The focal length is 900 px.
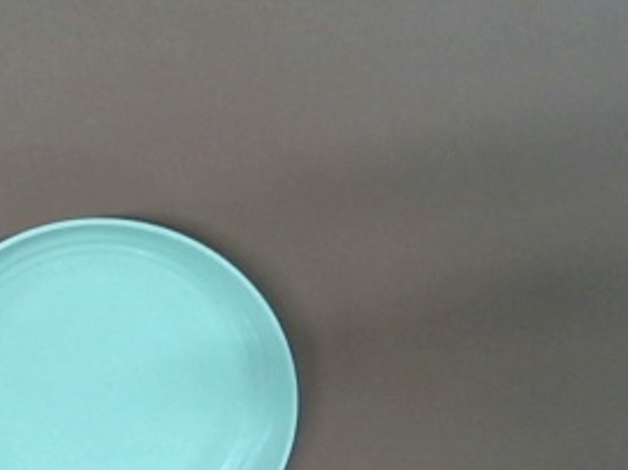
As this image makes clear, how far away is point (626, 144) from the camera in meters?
0.494

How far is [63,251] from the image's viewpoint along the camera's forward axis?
1.412ft

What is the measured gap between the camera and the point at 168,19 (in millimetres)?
429

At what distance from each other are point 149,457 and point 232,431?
4.7 centimetres

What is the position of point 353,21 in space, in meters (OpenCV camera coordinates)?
(0.017, -0.102, 0.450)

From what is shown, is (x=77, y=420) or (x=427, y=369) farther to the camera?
(x=427, y=369)

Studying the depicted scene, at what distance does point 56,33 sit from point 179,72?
0.061 meters

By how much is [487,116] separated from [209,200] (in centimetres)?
14.5

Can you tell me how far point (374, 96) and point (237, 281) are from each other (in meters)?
0.113

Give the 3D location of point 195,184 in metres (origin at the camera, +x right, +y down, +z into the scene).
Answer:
(-0.059, -0.025, 0.446)

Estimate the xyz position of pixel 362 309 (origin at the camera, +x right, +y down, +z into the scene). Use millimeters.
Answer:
(24, 39, 478)

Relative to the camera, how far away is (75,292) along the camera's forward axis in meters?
0.439

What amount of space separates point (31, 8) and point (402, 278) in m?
0.229

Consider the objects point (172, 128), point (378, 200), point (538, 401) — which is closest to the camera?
point (172, 128)

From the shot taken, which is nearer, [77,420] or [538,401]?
[77,420]

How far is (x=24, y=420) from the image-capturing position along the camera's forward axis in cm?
44.4

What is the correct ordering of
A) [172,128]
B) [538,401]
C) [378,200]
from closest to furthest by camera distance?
1. [172,128]
2. [378,200]
3. [538,401]

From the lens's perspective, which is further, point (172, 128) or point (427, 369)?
point (427, 369)

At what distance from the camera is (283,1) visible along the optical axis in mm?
440

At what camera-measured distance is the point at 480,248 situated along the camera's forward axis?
0.486 meters

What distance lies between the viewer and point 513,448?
51.4 centimetres

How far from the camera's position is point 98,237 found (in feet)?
1.414

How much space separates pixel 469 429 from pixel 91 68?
0.914 feet
